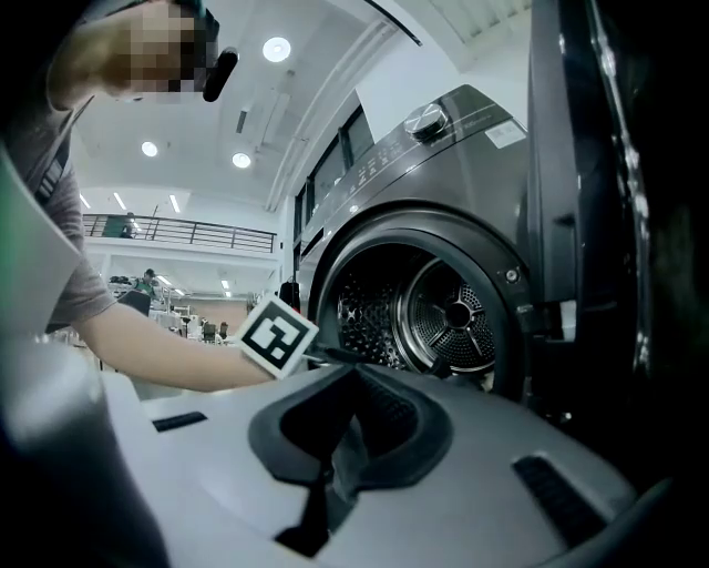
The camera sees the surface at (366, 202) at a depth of 26.9 cm.
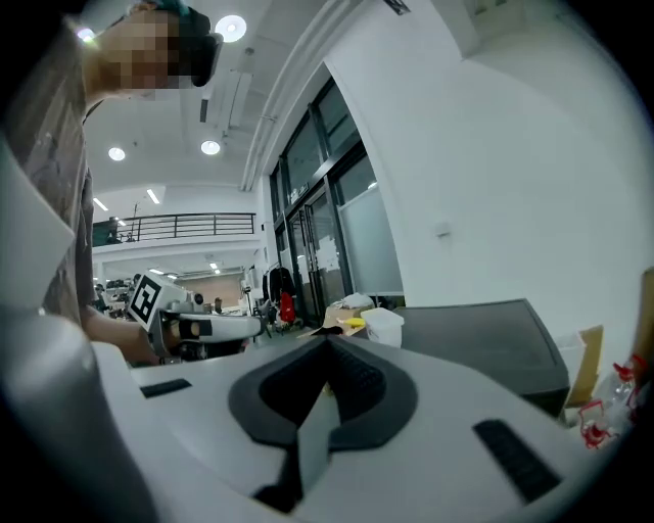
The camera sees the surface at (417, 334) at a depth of 40.5 cm.
